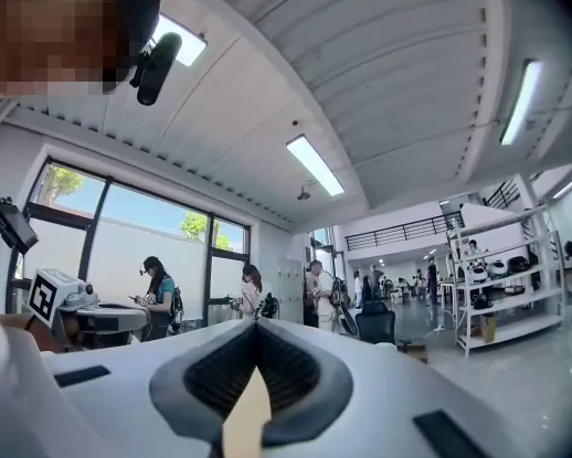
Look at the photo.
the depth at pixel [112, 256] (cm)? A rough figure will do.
139 cm.
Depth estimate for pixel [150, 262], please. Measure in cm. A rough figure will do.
149 cm.
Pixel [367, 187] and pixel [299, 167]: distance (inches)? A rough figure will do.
53 in.
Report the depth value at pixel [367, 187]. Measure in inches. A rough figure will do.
113 in.
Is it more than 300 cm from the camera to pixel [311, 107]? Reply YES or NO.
NO.
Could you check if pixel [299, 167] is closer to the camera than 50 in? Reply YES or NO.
NO.
